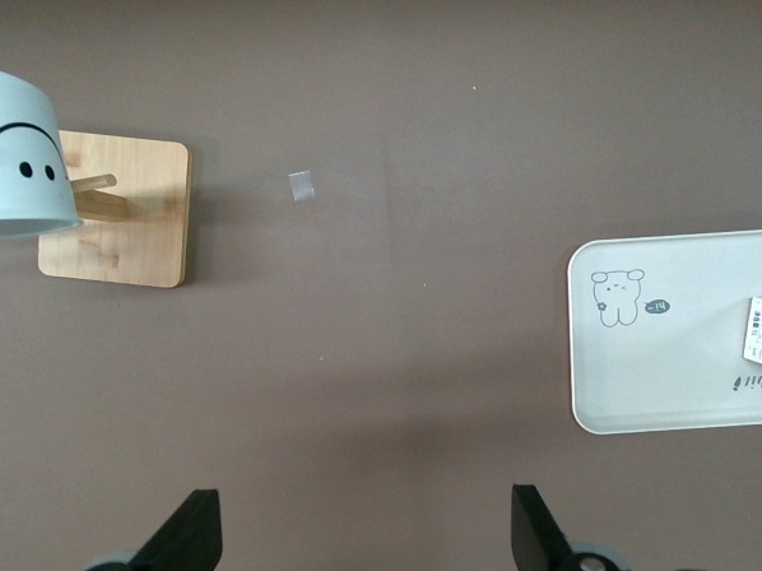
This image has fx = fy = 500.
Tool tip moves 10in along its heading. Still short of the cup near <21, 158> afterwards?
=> no
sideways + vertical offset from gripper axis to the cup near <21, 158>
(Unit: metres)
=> Go 0.211m to the left and 0.140m up.
